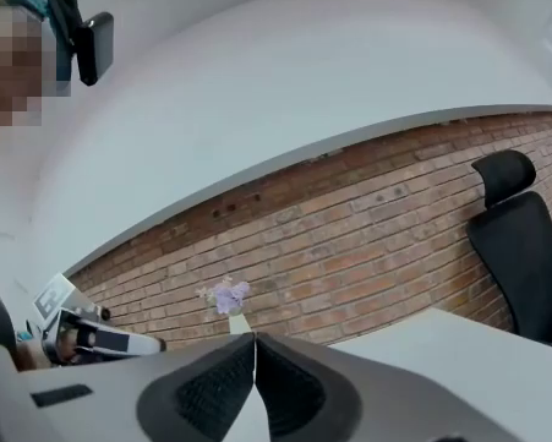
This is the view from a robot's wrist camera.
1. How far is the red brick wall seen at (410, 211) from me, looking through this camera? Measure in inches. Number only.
26.3
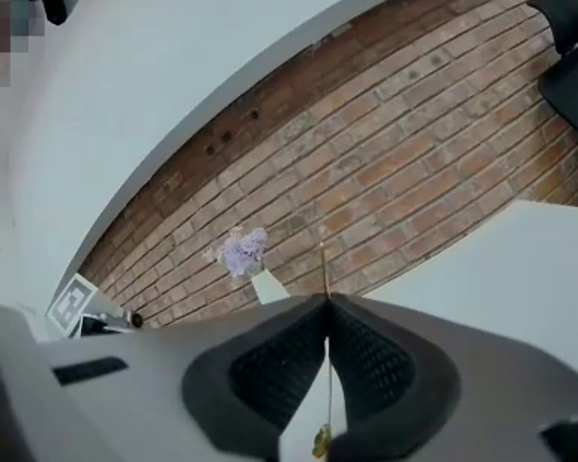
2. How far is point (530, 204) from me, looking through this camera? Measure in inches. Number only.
14.7
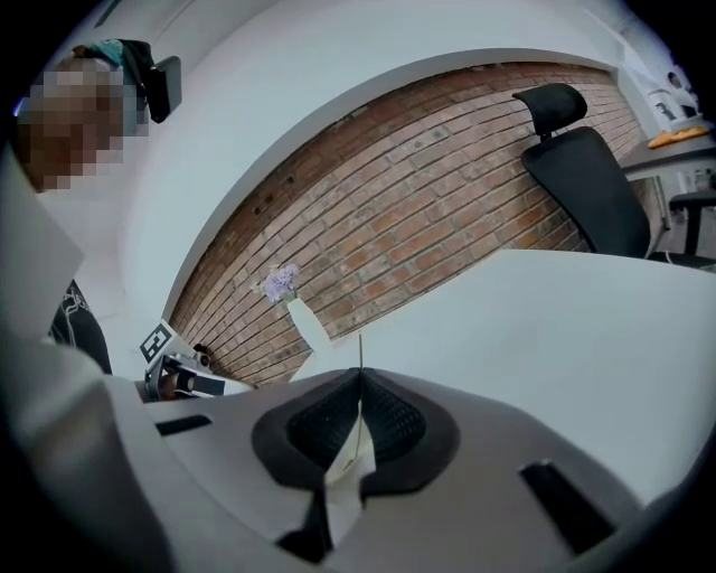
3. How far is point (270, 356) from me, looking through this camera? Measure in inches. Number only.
30.7
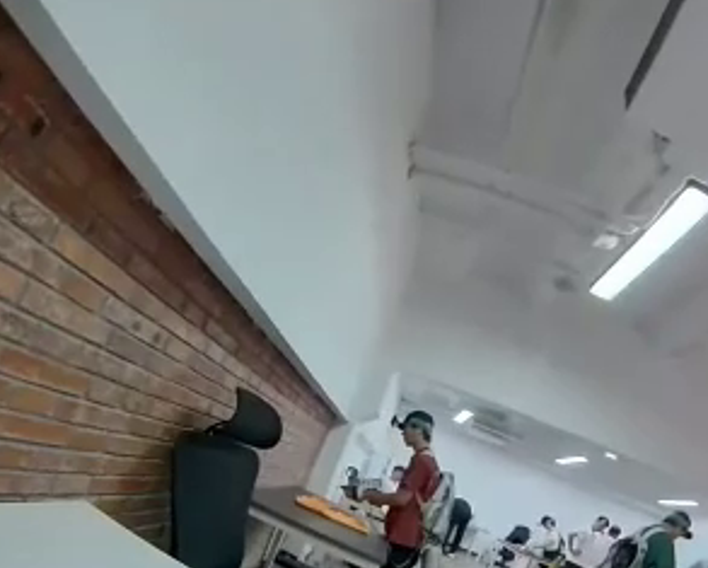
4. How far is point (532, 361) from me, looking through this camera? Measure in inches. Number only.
134.1
